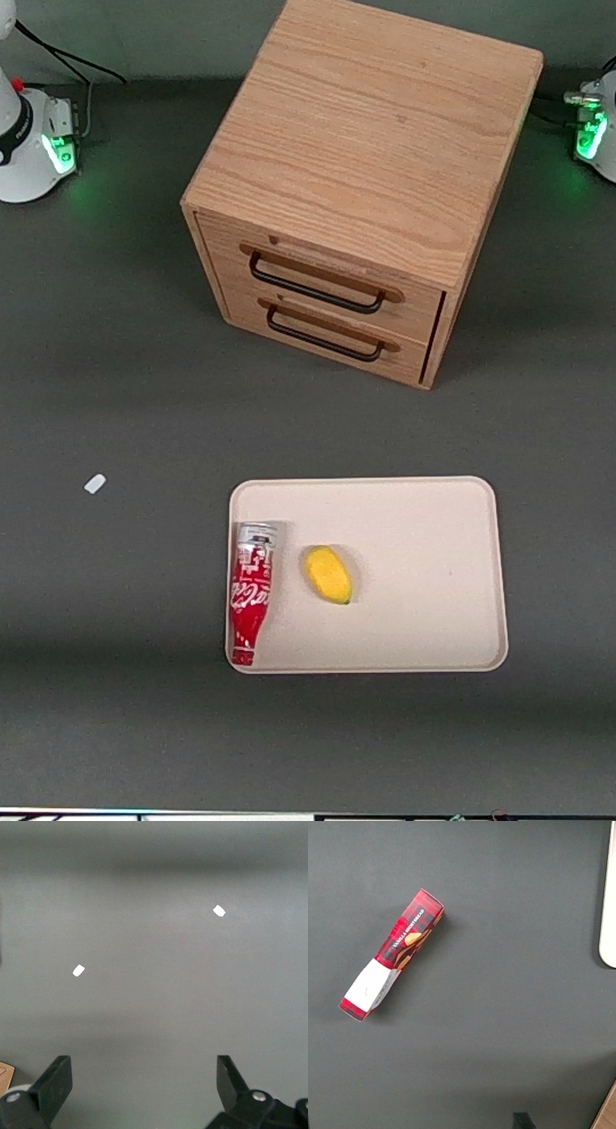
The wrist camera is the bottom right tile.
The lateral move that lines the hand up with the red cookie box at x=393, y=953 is 4 cm left.
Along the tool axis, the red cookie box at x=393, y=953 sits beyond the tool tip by 34 cm.
